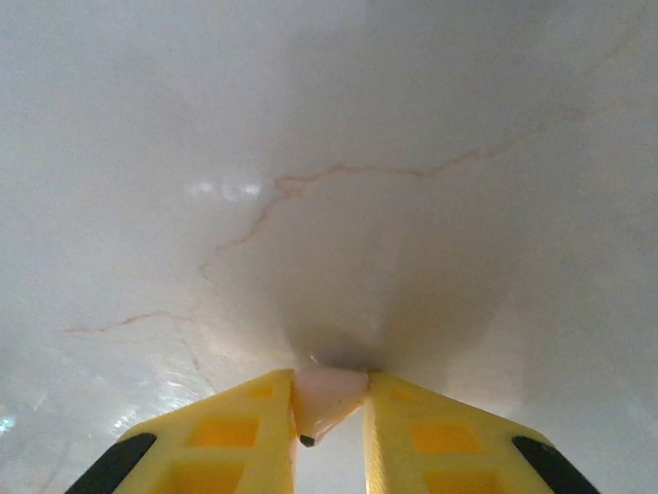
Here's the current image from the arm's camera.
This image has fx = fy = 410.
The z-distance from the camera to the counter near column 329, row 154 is 2 inches.
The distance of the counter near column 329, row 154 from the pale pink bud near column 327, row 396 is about 2 inches.
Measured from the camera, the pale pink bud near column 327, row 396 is 3 inches away.
